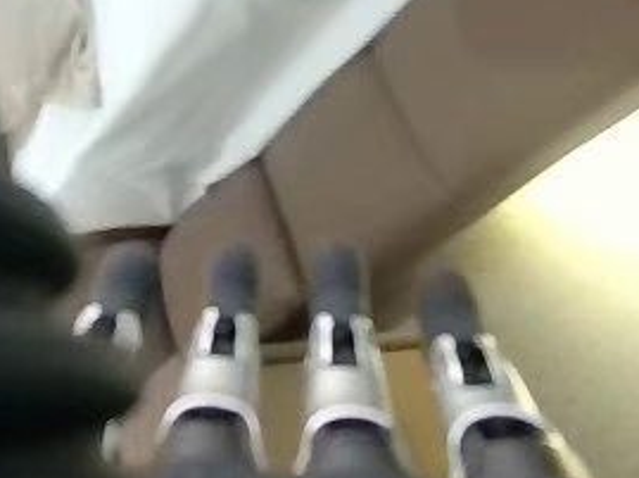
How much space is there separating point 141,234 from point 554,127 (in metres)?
0.513

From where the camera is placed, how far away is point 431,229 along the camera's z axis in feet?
2.202

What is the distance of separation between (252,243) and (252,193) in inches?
2.06

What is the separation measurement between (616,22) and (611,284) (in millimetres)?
287

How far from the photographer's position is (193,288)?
0.848m

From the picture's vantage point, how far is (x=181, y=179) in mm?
814

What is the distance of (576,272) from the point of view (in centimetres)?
75.0

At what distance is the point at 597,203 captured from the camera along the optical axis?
732 millimetres

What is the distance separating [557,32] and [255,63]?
0.258 meters

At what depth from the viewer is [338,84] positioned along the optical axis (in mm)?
683

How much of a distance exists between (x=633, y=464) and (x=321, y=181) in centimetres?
36.8

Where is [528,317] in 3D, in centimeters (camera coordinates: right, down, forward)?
(20.2, 7.3, 78.5)

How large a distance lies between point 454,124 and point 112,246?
0.466 metres

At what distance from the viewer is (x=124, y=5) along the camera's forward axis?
2.133 feet

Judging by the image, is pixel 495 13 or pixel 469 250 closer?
pixel 495 13

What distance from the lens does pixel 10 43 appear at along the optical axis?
71.6 cm

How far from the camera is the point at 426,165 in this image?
0.631m

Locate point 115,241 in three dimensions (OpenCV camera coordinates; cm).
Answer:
(-25.0, 0.1, 88.9)

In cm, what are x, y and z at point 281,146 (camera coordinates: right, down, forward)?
(-4.0, -9.5, 74.0)
